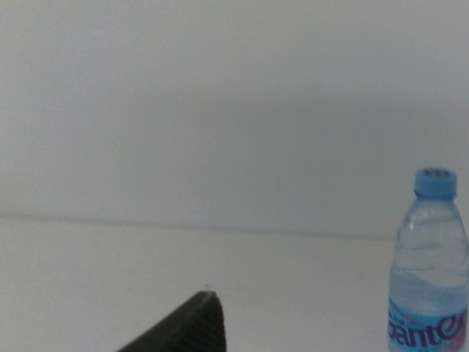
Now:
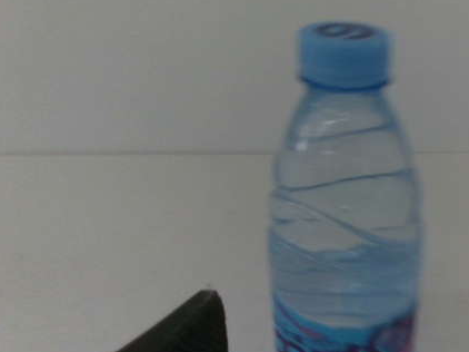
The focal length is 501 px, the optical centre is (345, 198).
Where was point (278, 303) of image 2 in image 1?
[392, 303]
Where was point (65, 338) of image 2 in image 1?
[269, 325]
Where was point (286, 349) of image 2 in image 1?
[394, 331]
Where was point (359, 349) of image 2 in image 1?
[433, 329]
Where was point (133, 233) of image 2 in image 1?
[297, 277]
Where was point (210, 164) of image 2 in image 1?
[339, 241]
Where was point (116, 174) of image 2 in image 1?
[281, 243]
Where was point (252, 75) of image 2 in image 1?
[373, 185]
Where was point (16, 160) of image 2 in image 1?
[220, 231]
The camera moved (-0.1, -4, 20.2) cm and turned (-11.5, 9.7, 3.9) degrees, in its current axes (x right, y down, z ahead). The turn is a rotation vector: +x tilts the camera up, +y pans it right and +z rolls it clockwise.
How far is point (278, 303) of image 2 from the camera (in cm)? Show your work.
Same point in image 1: (392, 303)
Lens distortion: small
With the camera's turn undone = (392, 303) rotated by (11.5, -9.7, -3.9) degrees = (310, 200)
Shift in y = 200 − 303 = -103 px
Pixels from centre = 200 − 198 = 2 px
Depth = (focal length × move down − pixels from centre × move ahead) ÷ shift = (501 × (-4) − 2 × 20.2) ÷ (-103) = (-2004 − 40.4) ÷ (-103) = -2044.4 ÷ (-103) = 19.8 cm
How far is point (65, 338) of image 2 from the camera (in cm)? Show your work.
Same point in image 1: (269, 325)
Lens distortion: small
With the camera's turn undone = (269, 325) rotated by (11.5, -9.7, -3.9) degrees = (188, 232)
Shift in x = 188 − 65 = 123 px
Pixels from centre = 188 − 345 = -157 px
Depth = (focal length × move right − pixels from centre × move ahead) ÷ shift = (501 × (-0.1) − (-157) × 20.2) ÷ 123 = (-50.1 − (-3171.4)) ÷ 123 = 3121.3 ÷ 123 = 25.4 cm
